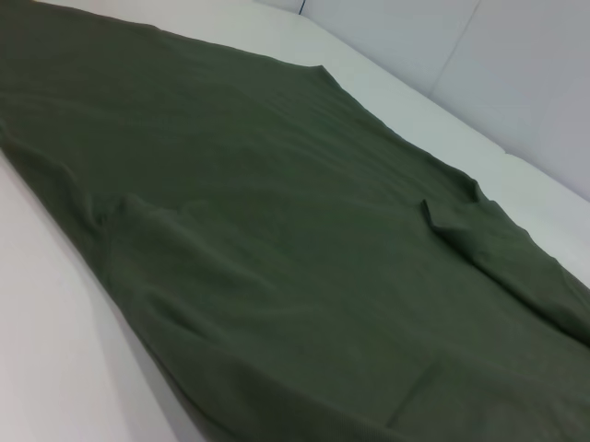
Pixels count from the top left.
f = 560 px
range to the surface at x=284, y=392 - 27.4 cm
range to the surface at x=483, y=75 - 99.3 cm
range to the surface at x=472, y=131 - 97.0 cm
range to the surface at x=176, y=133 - 48.5 cm
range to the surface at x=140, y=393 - 24.6 cm
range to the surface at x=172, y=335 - 27.9 cm
